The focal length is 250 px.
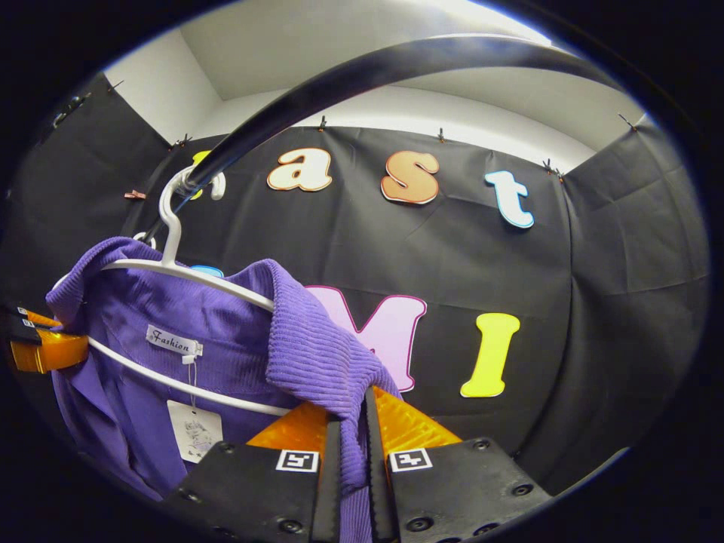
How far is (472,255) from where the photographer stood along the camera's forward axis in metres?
0.683

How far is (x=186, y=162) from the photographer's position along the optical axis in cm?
76.5

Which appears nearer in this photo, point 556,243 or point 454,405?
point 454,405

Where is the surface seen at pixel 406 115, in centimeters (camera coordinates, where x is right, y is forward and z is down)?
(27.2, 111.2, -103.0)

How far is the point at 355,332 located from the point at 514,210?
2.381ft

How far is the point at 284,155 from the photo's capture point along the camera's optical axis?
0.780m

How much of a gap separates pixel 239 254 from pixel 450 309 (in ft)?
2.143

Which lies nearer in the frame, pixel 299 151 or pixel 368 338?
pixel 368 338

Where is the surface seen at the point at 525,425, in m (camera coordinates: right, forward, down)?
(0.569, 0.515, 0.586)

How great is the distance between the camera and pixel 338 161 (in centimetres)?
77.3

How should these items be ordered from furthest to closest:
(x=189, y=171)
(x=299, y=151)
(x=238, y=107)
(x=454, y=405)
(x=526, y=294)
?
(x=238, y=107) > (x=299, y=151) > (x=526, y=294) > (x=454, y=405) > (x=189, y=171)

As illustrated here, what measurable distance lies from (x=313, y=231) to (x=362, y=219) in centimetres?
15.3

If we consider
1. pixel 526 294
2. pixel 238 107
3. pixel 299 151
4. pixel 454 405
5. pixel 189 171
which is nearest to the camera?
pixel 189 171

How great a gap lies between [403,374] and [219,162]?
642 mm

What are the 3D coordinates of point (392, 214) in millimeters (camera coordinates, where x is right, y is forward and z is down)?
(94, 718, -198)

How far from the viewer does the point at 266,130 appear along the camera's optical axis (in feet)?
0.286

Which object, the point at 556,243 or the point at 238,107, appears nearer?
the point at 556,243

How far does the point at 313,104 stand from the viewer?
7.3cm

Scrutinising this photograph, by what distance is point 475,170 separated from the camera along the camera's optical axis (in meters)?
0.774

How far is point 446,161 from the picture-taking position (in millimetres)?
780

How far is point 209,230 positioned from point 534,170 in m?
1.359

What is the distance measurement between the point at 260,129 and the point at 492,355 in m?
0.755

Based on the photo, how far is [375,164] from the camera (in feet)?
2.524
